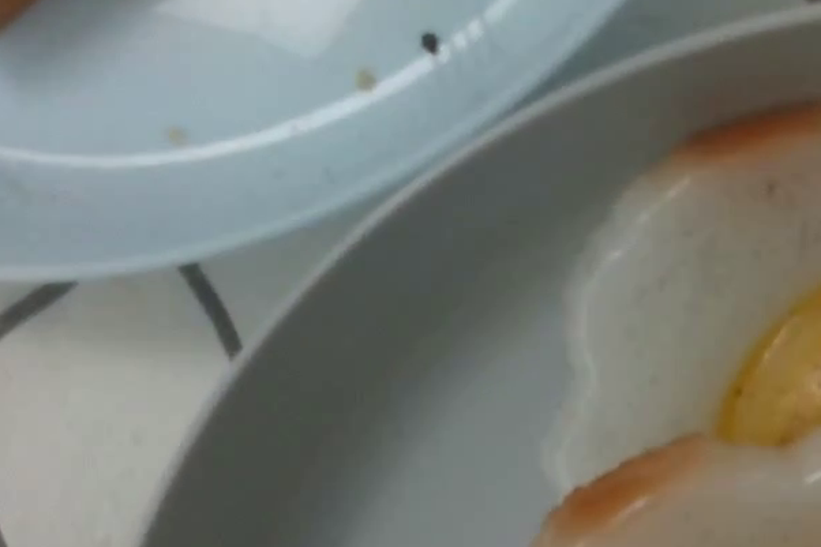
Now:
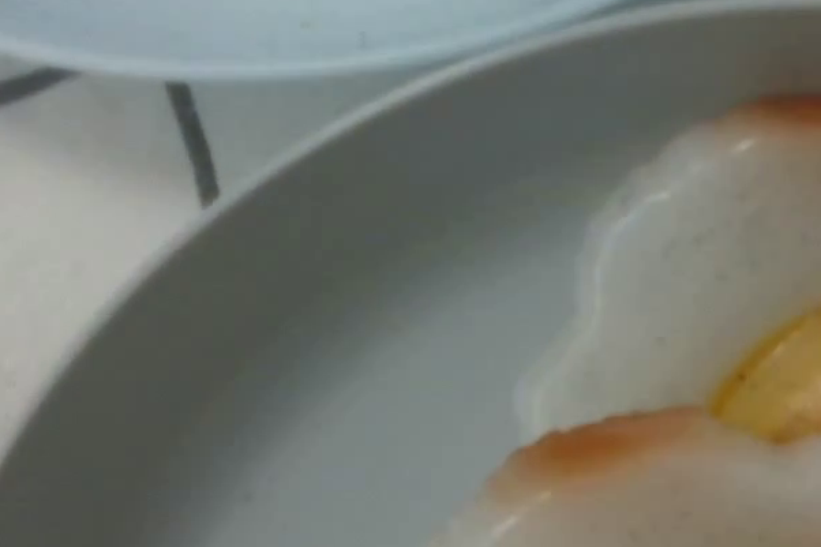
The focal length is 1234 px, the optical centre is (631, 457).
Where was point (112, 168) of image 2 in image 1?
[148, 343]
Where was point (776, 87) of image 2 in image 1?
[698, 121]
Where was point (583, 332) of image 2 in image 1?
[585, 384]
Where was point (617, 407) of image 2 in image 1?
[632, 445]
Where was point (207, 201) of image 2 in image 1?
[233, 354]
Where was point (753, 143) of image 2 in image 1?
[688, 182]
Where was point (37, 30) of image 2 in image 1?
[49, 250]
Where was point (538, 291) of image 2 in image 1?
[538, 356]
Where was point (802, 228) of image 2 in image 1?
[756, 241]
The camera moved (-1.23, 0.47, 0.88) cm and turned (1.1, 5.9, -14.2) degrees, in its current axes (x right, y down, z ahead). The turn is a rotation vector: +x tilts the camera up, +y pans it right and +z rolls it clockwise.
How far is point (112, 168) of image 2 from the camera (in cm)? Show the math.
In image 1: (148, 343)
Lens distortion: small
With the camera's turn undone = (148, 343) rotated by (-1.1, -5.9, 14.2) degrees = (40, 226)
Parallax in x = 40 - 112 = -72 px
Pixels from centre = 40 - 631 = -591 px
Depth = (focal length * move right - pixels from centre * move ahead) / parallax = (1234 * (-1.23) - (-591) * 0.88) / (-72) = (-1517.82 - (-520.08)) / (-72) = -997.74 / (-72) = 13.9 cm
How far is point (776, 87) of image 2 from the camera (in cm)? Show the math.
In image 1: (698, 121)
Lens distortion: small
With the camera's turn undone = (698, 121) rotated by (-1.1, -5.9, 14.2) degrees = (649, 158)
Parallax in x = 649 - 776 = -127 px
Pixels from centre = 649 - 631 = 18 px
Depth = (focal length * move right - pixels from centre * move ahead) / parallax = (1234 * (-1.23) - 18 * 0.88) / (-127) = (-1517.82 - 15.84) / (-127) = -1533.66 / (-127) = 12.1 cm
